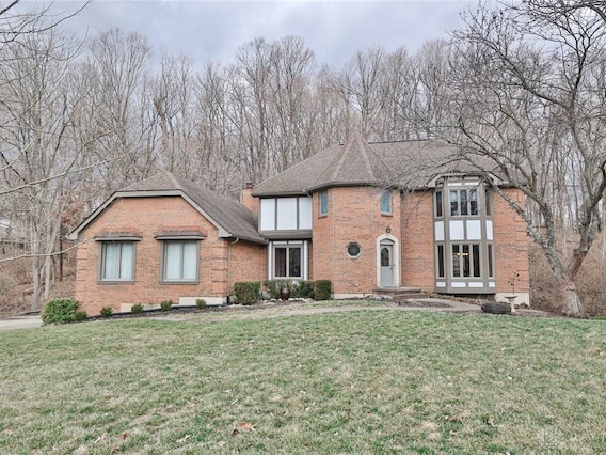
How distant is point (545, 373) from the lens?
17.8 feet

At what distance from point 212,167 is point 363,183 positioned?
1812 cm

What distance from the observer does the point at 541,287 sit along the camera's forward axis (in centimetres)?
2142

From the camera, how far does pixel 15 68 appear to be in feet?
15.9

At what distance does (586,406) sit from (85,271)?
668 inches

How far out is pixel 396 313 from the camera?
35.4 feet

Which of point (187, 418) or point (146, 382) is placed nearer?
point (187, 418)

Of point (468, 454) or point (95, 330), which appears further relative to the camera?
point (95, 330)

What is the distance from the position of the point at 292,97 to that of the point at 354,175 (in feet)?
54.7

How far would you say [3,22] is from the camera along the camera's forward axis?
12.4 feet

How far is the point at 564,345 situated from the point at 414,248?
1100cm

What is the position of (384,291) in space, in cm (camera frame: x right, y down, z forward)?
(332, 257, 1632)

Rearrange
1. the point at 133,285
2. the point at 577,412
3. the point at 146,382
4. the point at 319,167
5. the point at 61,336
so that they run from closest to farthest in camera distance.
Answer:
the point at 577,412, the point at 146,382, the point at 61,336, the point at 133,285, the point at 319,167

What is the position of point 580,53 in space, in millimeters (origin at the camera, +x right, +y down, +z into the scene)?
(7237, -4516, 10373)

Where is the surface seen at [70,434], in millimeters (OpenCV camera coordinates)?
(-2357, 2097, 4147)

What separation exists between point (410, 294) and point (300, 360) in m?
10.4

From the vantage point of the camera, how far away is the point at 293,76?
32298mm

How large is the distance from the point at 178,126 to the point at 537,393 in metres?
30.6

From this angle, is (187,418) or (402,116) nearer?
(187,418)

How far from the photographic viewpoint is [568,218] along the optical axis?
3371 centimetres

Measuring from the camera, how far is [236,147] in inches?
1270

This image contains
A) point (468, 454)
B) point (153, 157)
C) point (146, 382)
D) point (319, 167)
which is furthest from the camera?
point (153, 157)

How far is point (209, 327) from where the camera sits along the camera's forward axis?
988 cm
